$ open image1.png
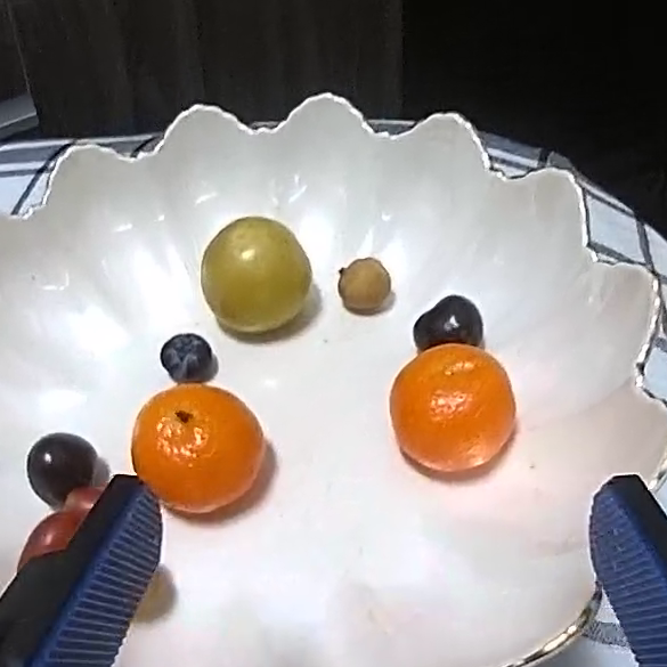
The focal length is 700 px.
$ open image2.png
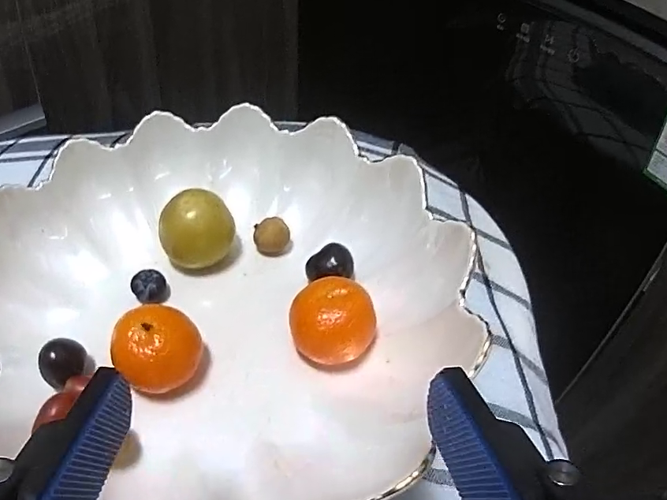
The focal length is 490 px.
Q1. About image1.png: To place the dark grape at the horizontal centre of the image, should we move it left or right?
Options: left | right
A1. right

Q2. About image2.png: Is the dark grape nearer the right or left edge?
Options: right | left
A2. left

